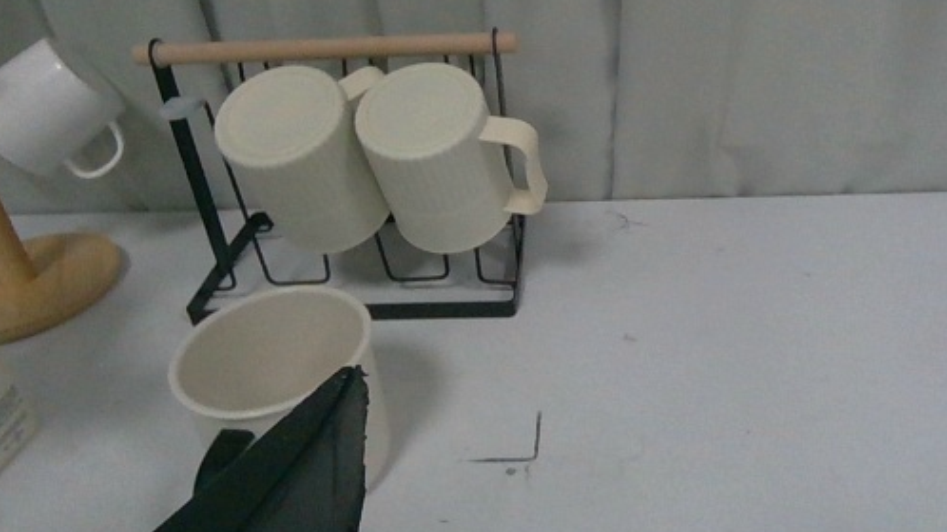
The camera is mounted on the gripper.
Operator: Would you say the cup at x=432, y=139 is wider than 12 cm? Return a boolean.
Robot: False
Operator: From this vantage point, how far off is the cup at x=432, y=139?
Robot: 416 mm.
